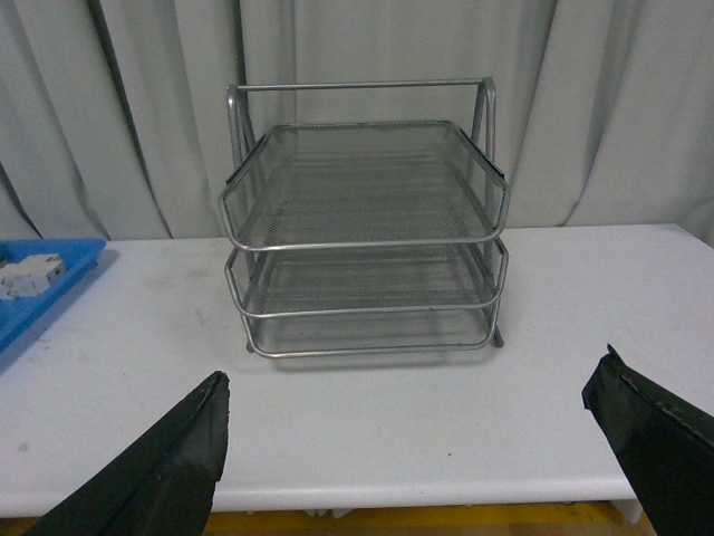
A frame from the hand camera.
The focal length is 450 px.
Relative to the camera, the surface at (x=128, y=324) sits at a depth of 56.0 centimetres.
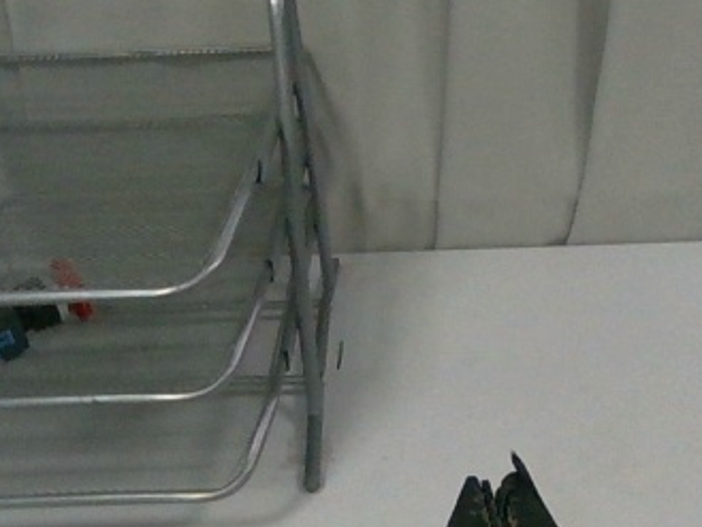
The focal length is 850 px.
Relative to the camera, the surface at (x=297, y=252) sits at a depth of 49.5 centimetres.
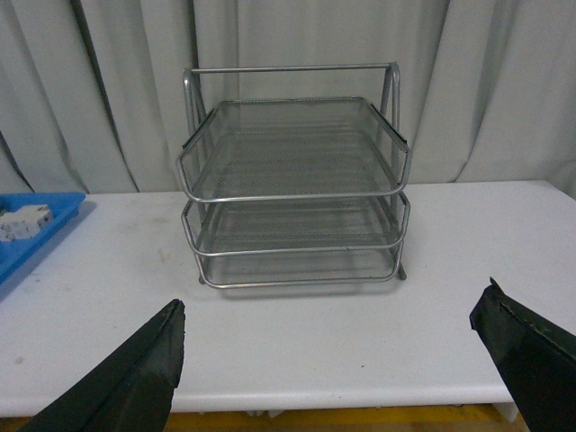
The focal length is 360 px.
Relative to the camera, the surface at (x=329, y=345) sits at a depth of 41.0 centimetres.
